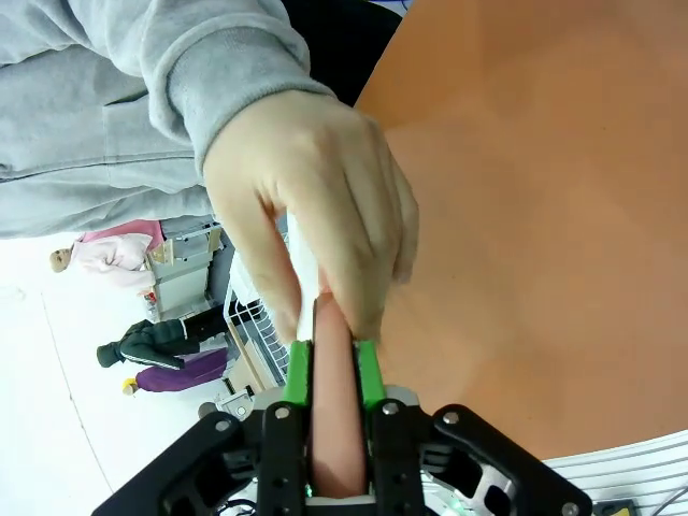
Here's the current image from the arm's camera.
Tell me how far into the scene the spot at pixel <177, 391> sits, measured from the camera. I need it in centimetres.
453.2
